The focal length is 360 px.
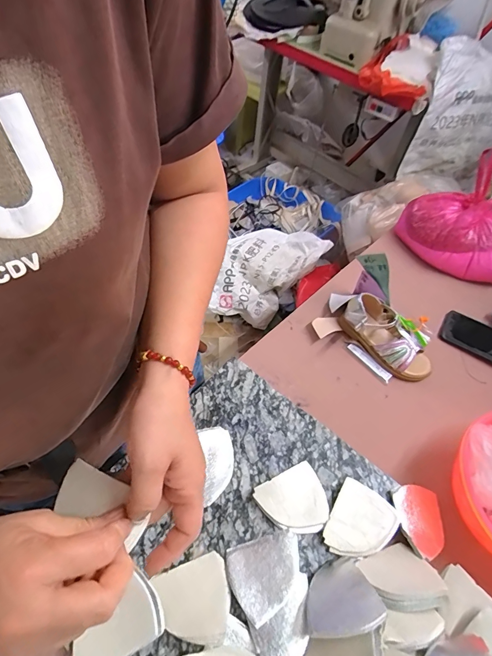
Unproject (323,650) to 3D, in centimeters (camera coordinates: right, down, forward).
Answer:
(7.2, 29.7, 33.0)

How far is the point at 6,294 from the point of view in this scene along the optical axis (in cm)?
17.6

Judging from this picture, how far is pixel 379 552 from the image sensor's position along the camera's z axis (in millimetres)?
406

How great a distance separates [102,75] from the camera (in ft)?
0.54

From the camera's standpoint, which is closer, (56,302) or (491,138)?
(56,302)

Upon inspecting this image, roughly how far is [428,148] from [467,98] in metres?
0.17

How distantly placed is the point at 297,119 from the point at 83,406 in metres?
1.96

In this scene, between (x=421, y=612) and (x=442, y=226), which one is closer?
(x=421, y=612)

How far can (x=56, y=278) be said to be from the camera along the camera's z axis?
0.612 feet

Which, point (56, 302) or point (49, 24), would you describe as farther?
point (56, 302)

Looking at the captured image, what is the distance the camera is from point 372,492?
438mm

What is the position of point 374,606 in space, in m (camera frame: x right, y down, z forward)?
(0.120, 0.260, 0.334)

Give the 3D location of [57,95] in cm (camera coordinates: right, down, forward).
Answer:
(-8.0, -9.9, 15.2)

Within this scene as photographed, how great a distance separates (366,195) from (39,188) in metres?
1.31

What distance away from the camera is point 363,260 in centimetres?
60.1

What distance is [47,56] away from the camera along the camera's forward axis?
5.68 inches

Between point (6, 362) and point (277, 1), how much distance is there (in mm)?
1599

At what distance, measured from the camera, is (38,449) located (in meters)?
0.26

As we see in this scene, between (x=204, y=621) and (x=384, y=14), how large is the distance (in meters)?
1.47

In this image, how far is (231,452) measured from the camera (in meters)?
0.45

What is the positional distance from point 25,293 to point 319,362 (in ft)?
1.51

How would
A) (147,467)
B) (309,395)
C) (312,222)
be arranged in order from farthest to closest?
(312,222) > (309,395) > (147,467)

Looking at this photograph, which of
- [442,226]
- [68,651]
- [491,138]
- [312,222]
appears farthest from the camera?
[312,222]
